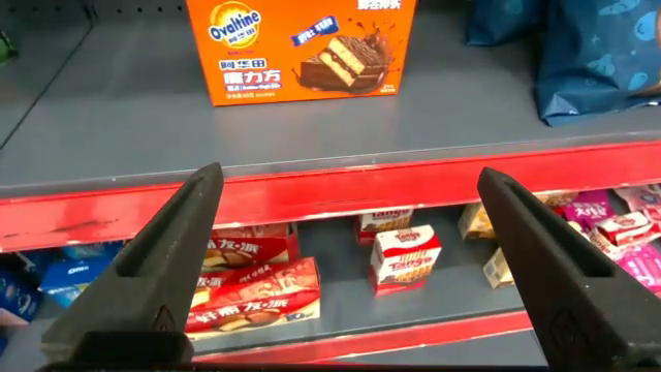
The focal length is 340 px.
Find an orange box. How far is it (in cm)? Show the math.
Position in the image: (294, 50)
Endpoints: (198, 52), (405, 52)
Apparent size = 405 − 198 = 207 px
True size ≈ 17.4 cm
Depth = focal length × true size / apparent size = 340 × 17.4 / 207 = 28.6 cm
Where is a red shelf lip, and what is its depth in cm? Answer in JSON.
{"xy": [58, 220], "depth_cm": 24.9}
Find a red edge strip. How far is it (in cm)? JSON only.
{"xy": [448, 332], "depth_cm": 60.1}
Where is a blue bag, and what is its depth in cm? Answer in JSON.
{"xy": [503, 20], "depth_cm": 37.7}
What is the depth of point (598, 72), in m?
0.284
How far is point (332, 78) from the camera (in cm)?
30.4
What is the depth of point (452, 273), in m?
0.647
